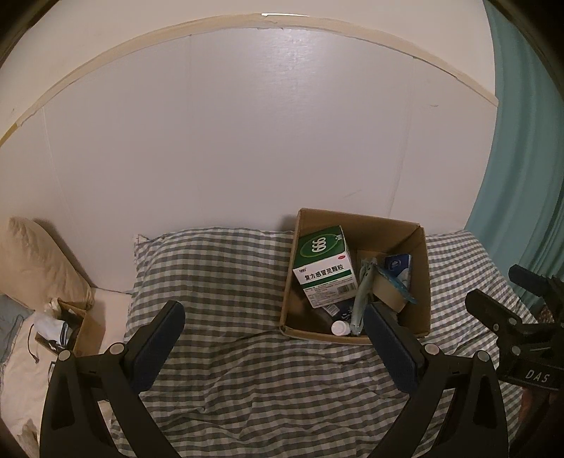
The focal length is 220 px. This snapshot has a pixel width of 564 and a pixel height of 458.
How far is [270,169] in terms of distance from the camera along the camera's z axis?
36.8 cm

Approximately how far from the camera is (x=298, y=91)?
28.4 cm

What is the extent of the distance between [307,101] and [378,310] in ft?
1.073

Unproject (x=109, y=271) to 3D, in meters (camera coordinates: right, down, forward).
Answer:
(-0.485, 0.088, 0.498)

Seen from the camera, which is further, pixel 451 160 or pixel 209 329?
pixel 451 160

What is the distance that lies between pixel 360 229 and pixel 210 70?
1.180 ft

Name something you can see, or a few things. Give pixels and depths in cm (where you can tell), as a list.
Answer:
- beige pillow [35,264]
- green-and-white medicine carton [326,266]: 27.3 cm
- small white bottle [339,327]: 24.6 cm
- teal curtain [521,158]

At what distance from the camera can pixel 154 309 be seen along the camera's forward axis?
291 millimetres

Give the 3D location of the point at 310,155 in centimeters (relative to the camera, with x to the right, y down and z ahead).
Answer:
(6.2, -15.0, 35.4)

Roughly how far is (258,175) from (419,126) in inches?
13.24

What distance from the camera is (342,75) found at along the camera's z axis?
0.264 metres

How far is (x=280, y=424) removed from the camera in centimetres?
20.8

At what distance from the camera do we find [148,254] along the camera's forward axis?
0.371 meters

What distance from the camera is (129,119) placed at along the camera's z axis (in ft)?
0.911

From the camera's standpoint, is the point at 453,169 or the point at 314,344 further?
the point at 453,169

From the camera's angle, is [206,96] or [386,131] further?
[386,131]

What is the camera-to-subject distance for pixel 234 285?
34.7cm

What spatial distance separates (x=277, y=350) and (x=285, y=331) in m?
0.075
